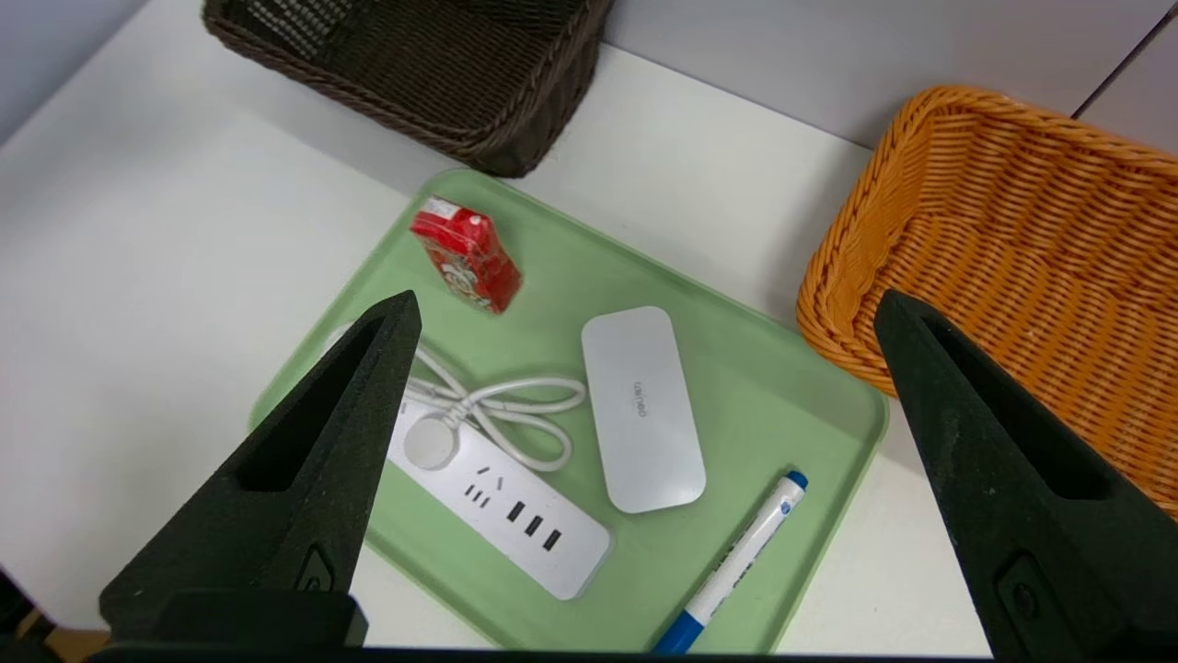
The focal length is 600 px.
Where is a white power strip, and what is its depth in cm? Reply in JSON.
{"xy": [497, 495], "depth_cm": 36.9}
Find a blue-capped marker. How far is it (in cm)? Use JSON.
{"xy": [688, 624], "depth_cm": 34.5}
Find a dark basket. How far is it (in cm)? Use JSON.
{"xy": [464, 72], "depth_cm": 51.5}
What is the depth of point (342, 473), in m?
0.083
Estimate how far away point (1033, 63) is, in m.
0.330
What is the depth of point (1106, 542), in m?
0.065
